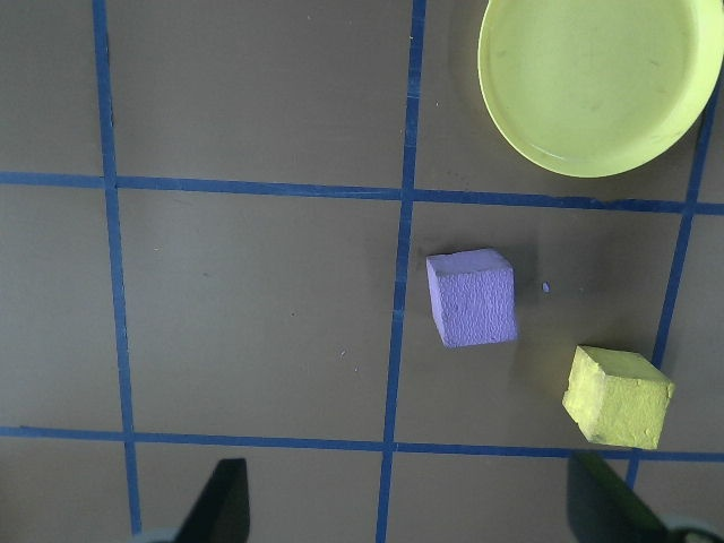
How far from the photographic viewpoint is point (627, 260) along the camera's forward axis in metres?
0.455

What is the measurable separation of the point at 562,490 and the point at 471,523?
9.7 centimetres

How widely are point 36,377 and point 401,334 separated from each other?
33.8cm

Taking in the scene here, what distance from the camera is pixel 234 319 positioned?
0.467 metres

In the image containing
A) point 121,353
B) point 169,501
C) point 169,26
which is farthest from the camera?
point 169,501

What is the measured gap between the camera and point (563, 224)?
1.462 ft

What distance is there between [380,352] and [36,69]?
0.364 meters

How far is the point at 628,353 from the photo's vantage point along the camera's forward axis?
46.9cm

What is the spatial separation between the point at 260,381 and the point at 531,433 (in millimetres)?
262

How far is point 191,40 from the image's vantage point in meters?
0.404

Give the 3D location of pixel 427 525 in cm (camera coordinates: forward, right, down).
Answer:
(52.9, 6.1, 25.8)

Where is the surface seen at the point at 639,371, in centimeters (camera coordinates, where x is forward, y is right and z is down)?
(43.4, 22.7, 8.4)

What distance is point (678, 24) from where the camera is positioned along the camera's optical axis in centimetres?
40.0

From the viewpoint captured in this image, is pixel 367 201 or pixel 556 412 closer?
pixel 367 201

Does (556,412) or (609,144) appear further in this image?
(556,412)

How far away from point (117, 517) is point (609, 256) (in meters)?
0.534

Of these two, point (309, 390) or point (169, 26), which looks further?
point (309, 390)

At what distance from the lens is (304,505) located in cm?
52.1

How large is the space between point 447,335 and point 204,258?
21.6 centimetres

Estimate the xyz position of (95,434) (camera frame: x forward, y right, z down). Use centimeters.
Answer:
(49.8, -25.8, 15.7)

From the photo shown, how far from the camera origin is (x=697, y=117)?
421mm

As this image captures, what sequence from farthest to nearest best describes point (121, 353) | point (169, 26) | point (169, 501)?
point (169, 501), point (121, 353), point (169, 26)

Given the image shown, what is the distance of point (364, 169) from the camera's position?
43.1 centimetres
